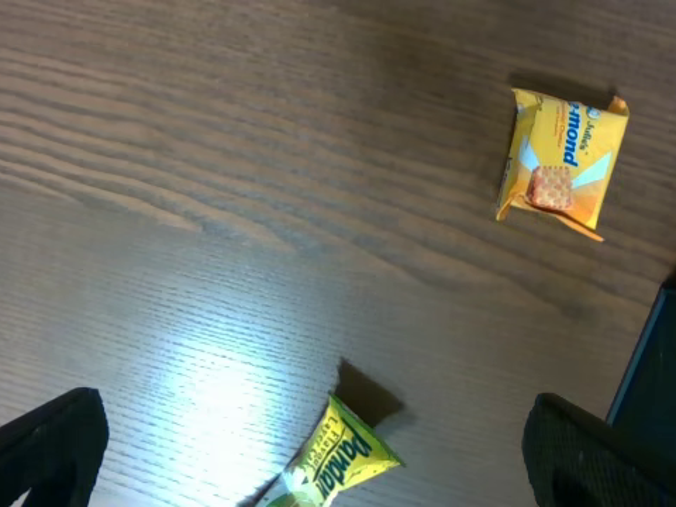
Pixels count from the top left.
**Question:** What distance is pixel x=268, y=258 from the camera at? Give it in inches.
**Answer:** about 10.7 in

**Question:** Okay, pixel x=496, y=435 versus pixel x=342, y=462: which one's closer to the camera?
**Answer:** pixel x=342, y=462

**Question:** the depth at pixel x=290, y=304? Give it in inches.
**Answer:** about 10.8 in

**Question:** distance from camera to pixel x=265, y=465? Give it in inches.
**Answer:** about 11.2 in

